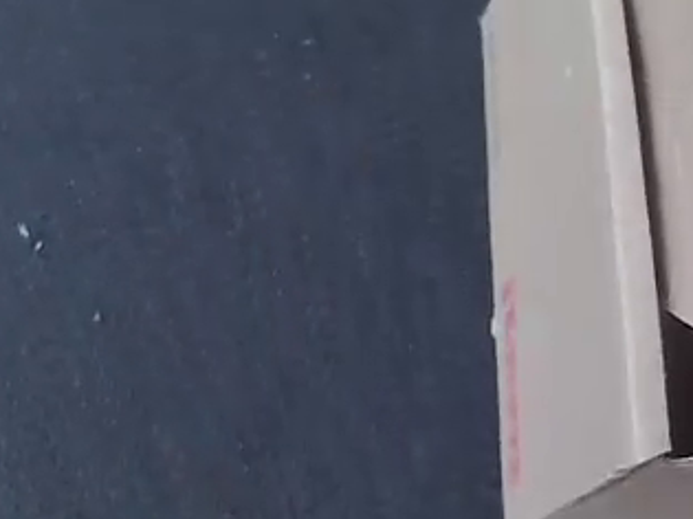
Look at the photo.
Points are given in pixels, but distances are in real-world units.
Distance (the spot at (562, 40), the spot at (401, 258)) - 7 centimetres
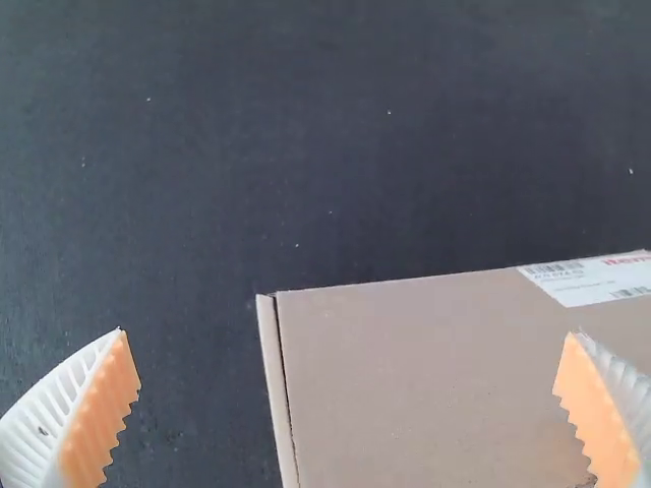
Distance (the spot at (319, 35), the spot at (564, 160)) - 19 centimetres
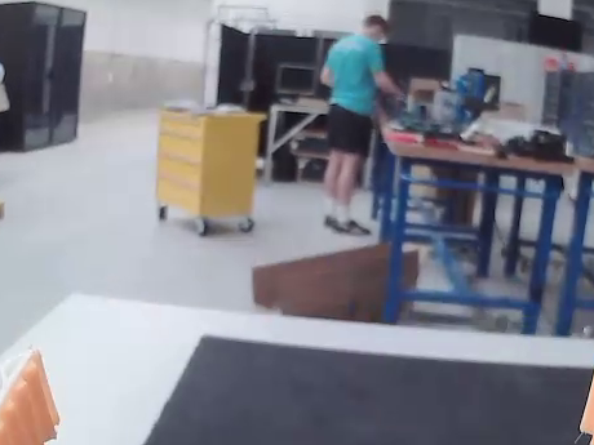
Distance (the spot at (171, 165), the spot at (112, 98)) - 493 centimetres
